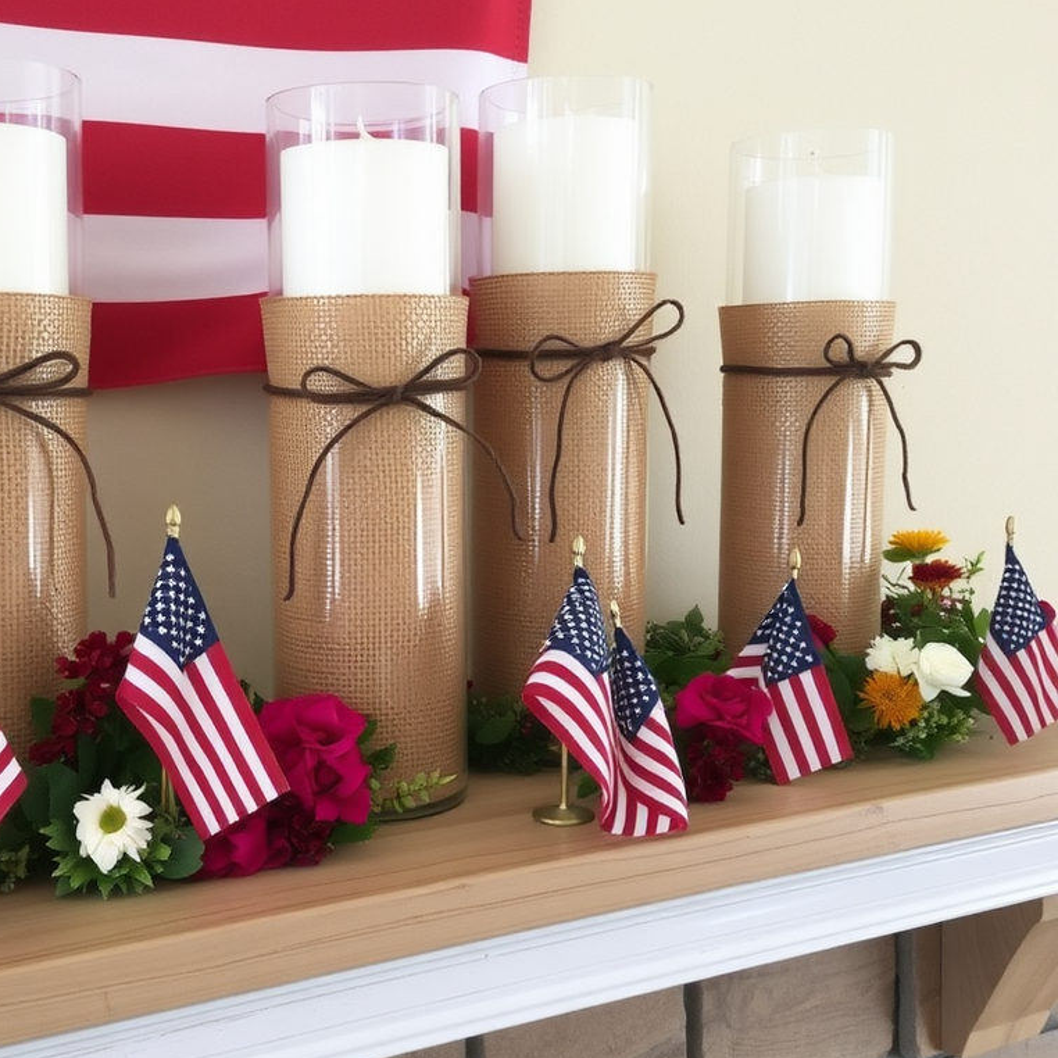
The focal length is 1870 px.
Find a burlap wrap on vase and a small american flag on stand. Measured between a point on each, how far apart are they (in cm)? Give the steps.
Burlap wrap on vase: at (375, 525), depth ≈ 100.5 cm
Small american flag on stand: at (196, 703), depth ≈ 90.0 cm
Difference across the image ≈ 12.1 cm
Depth difference = 100.5 - 90.0 = 10.5 cm
Distance = √(difference across the image² + depth difference²) = √(12.1² + 10.5²) = 16.0 cm
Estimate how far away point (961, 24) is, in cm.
147.1
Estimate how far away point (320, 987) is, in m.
0.92
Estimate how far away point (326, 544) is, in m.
1.01
